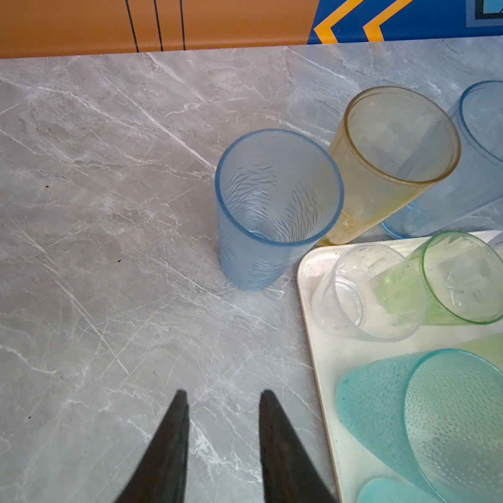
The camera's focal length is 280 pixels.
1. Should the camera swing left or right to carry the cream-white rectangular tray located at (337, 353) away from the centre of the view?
left
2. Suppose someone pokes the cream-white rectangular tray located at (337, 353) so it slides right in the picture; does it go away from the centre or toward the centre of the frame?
away from the centre
